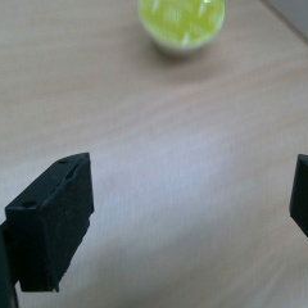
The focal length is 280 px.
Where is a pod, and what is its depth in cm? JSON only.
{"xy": [181, 22], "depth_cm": 16.6}
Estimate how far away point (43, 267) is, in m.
0.067
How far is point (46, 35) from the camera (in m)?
0.194
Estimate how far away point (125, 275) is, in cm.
11.6
